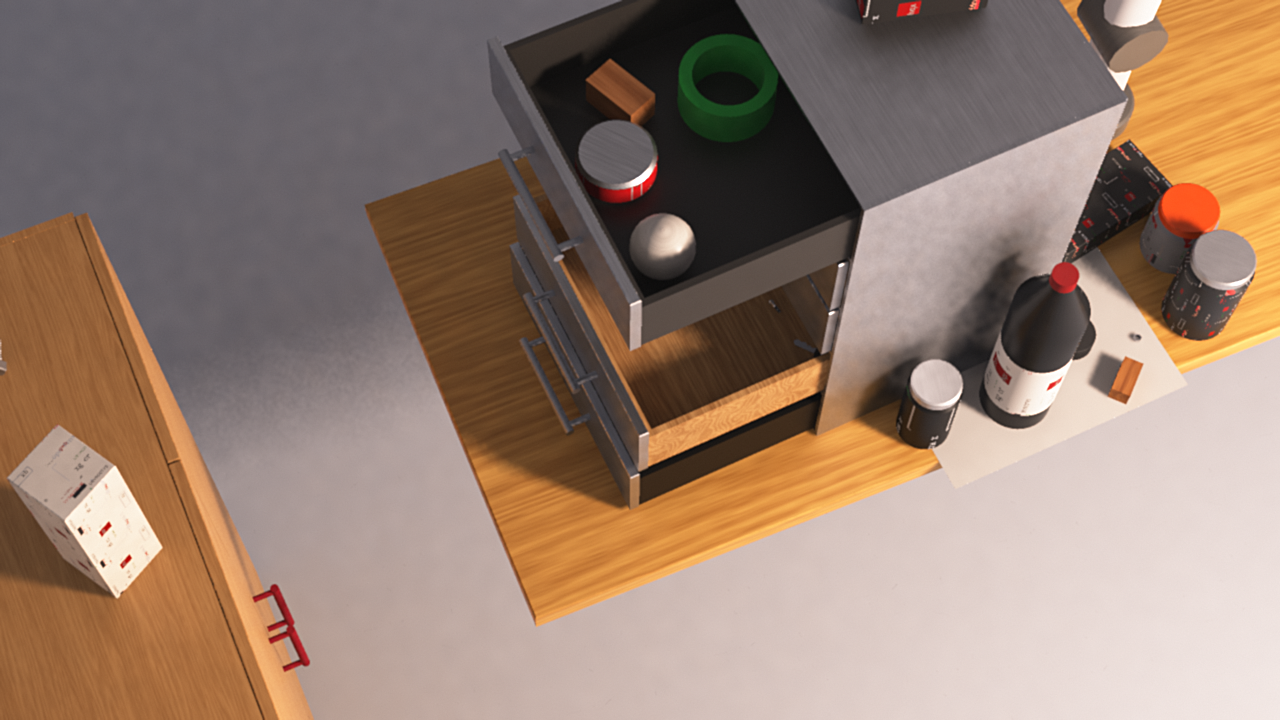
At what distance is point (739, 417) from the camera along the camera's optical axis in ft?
7.442

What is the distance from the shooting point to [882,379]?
234.5 cm

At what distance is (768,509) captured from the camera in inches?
93.15

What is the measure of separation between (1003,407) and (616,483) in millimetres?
473

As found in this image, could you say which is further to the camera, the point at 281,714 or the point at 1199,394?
the point at 1199,394

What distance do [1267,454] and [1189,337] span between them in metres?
0.934

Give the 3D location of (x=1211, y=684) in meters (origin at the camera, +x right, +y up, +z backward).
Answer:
(0.900, -0.511, -3.124)

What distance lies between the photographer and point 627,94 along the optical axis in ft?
6.777

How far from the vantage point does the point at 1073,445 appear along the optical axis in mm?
3306

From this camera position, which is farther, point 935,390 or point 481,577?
point 481,577

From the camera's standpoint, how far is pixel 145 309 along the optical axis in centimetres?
340.5

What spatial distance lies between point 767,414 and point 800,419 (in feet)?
0.201

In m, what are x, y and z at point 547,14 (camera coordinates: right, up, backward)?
(-0.172, 0.642, -3.687)

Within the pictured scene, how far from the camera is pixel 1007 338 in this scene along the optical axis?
226.5 cm

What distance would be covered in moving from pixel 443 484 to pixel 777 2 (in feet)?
4.691

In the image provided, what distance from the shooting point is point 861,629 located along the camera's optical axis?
3.160 meters

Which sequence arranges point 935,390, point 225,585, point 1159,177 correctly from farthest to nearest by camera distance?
point 1159,177 > point 935,390 > point 225,585
